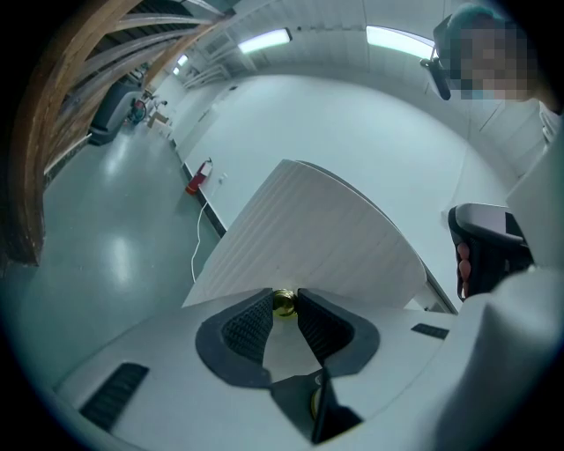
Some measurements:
<question>I need to know which of the red fire extinguisher near column 196, row 181 and the small gold knob near column 283, row 303 is farther from the camera.</question>
<answer>the red fire extinguisher</answer>
<question>What depth would a depth sensor at the camera report for point column 172, row 143 (centimeters)? Round it.</question>
<answer>231 cm</answer>
<question>Next, the distance between the small gold knob near column 283, row 303 and point column 382, row 202. (Unit: centimeters) Round it.</question>
<answer>91 cm</answer>
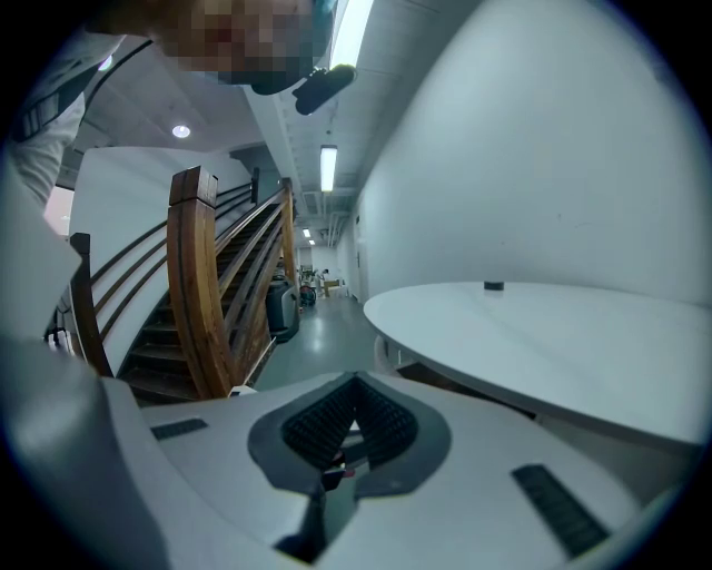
<question>I need to know which of point column 498, row 327 and point column 508, row 262 is farther from the camera.</question>
<answer>point column 508, row 262</answer>
<question>What depth would a depth sensor at the camera report for the wooden staircase near column 213, row 300 (centimeters)? Round it.</question>
<answer>57 cm</answer>
<question>Next, the distance between the wooden staircase near column 213, row 300 and point column 508, row 262. (Unit: centimeters) Round it.</question>
<answer>120 cm</answer>
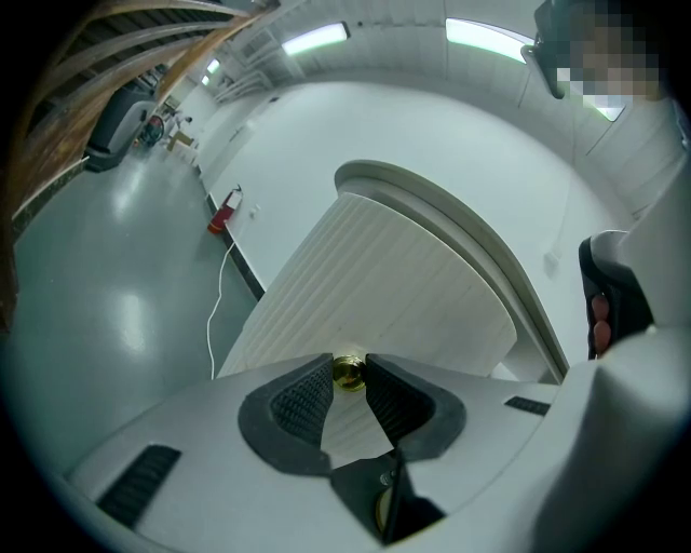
<question>I need to know which of point column 477, row 241 and the brass knob near column 348, row 369 is farther from the camera.</question>
<answer>point column 477, row 241</answer>
<question>What depth would a depth sensor at the camera report for point column 420, row 256 (centimeters)? Round it.</question>
<answer>10 cm</answer>
<question>Next, the distance between point column 460, row 203 and point column 477, row 241. (Unit: centimeters) Round it.</question>
<answer>4 cm</answer>
